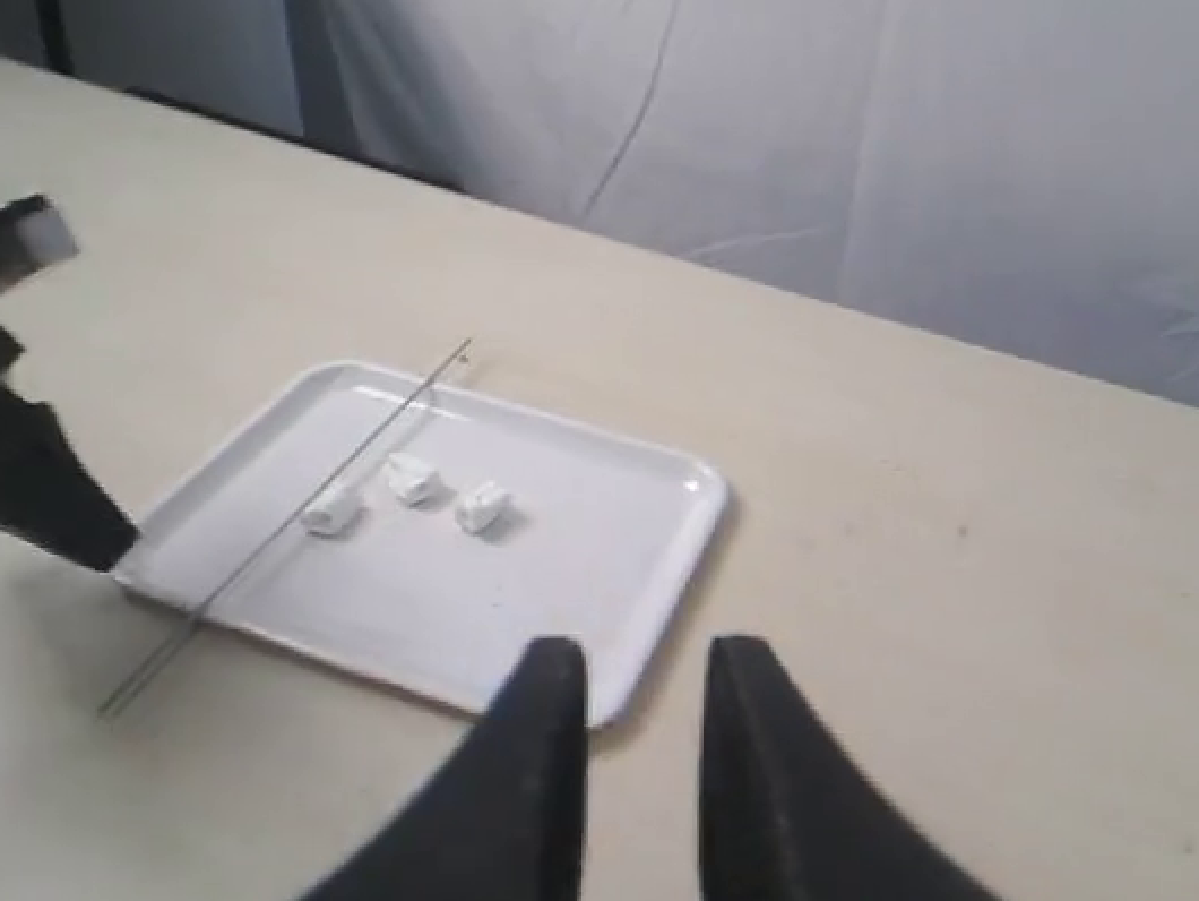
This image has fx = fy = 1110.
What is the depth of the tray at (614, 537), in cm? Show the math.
Real size ≈ 25.7 cm
Edges: (198, 469), (672, 612)
Apparent size = √((672 − 198)² + (612 − 469)²) = 495 px
Distance = focal length × real size ÷ apparent size = 1110 × 25.7 ÷ 495 = 57.6 cm
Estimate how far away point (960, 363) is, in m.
0.703
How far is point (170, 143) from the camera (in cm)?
90.3
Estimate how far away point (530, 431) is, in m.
0.622
